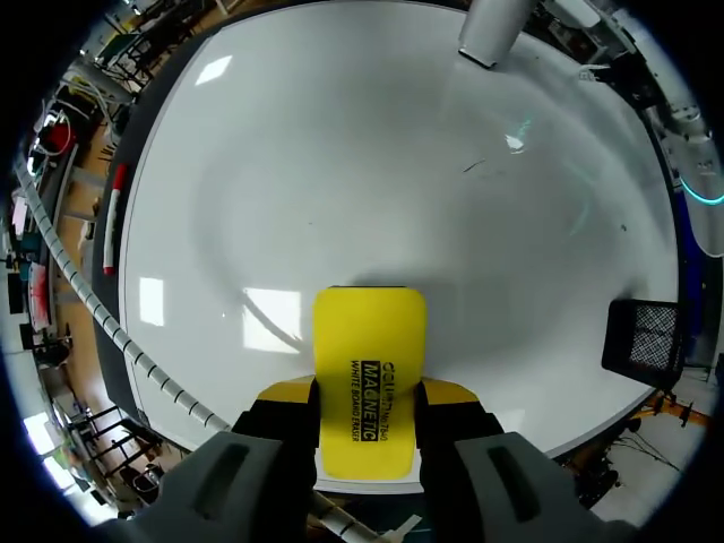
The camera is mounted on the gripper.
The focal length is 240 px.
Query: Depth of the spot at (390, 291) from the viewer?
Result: 9.7 cm
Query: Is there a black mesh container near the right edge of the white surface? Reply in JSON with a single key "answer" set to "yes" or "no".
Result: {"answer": "yes"}
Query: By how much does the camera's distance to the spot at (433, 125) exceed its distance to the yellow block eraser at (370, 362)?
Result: 5.7 cm
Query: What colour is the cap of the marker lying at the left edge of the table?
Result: Red
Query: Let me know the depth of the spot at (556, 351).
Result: 14.5 cm
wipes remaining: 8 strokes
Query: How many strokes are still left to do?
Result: 8 strokes
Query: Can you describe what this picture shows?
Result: A robot gripper holds a whiteboard eraser over a glossy white surface, with a marker on the left, a black mesh container on the right and a cluttered workspace around it.
